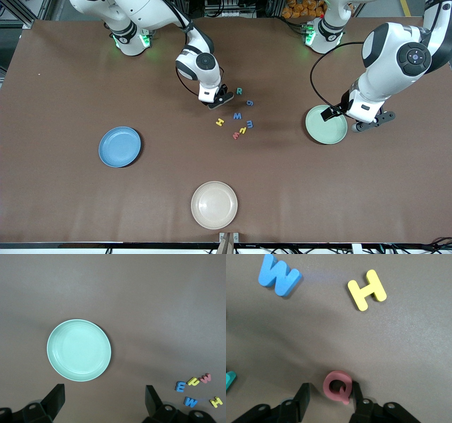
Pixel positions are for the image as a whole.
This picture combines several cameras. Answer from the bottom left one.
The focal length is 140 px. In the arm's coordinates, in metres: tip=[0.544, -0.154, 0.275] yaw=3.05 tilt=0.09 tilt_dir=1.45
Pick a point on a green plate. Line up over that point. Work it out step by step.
Green plate: at (79, 350)
Going straight down, the gripper lands at: (110, 346)
Gap right in the image ≈ -0.103 m
Gap up in the image ≈ -0.016 m
Image right, in the arm's axes = (cos(yaw), sin(yaw)) = (cos(3.05), sin(3.05)) = (-0.996, 0.091)
Image up, in the arm's axes = (-sin(yaw), cos(yaw)) = (-0.091, -0.996)
Move = gap right * image right + gap up * image up = -0.103 * (-0.996, 0.091) + (-0.016) * (-0.091, -0.996) = (0.104, 0.007) m
Goal = tip + move = (0.544, -0.154) + (0.104, 0.007) = (0.648, -0.147) m
Distance to move = sqrt(0.104^2 + 0.007^2) = 0.104 m
Lined up before moving (within 0.02 m)? 0.104 >= 0.02, so no
